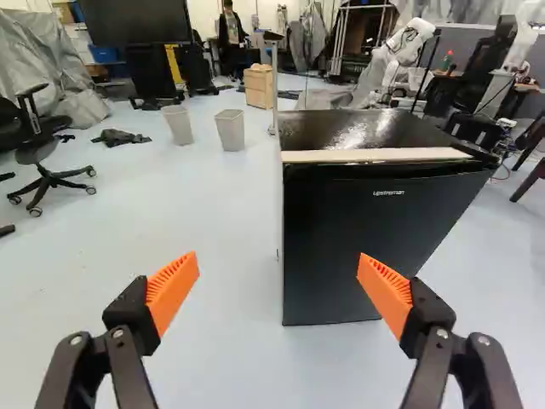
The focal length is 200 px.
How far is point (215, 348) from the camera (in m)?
0.808
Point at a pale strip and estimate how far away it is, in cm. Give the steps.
Pixel: (375, 155)
Opposite edges: (281, 158), (467, 153)
Apparent size = sqrt((467 - 281)**2 + (158 - 153)**2) = 186 px
Actual size ~ 42.5 cm
Distance from the camera = focal length * actual size / apparent size = 200 * 42.5 / 186 = 45.7 cm
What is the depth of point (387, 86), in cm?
211.5
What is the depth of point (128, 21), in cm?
271.3
